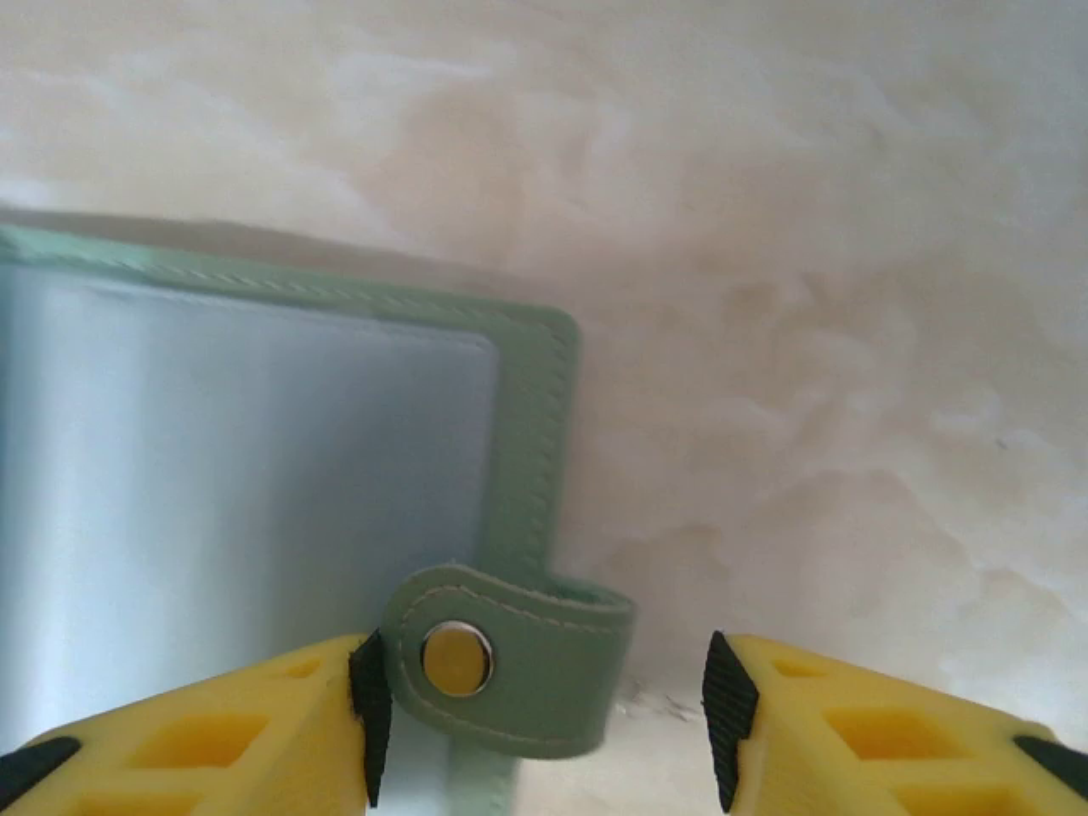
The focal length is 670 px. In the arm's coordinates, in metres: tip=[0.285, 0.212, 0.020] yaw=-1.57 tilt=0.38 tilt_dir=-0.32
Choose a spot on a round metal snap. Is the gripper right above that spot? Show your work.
Round metal snap: pixel (451, 657)
Spot straight below the gripper: (548, 667)
Offset right in the picture ≈ -0.014 m
Offset up in the picture ≈ 0.002 m
Picture right, in the arm's axes = (cos(yaw), sin(yaw)) = (cos(-1.57), sin(-1.57)) = (0.001, -1.000)
Picture up, in the arm's axes = (-sin(yaw), cos(yaw)) = (1.000, 0.001)
Move = offset right × picture right + offset up × picture up = -0.014 × (0.001, -1.000) + 0.002 × (1.000, 0.001) = (0.002, 0.014) m
Goal = tip + move = (0.285, 0.212) + (0.002, 0.014) = (0.287, 0.226) m
Length of the move = √(0.002² + 0.014²) = 0.014 m
Lined up (within 0.02 m)? 0.014 < 0.02, so yes
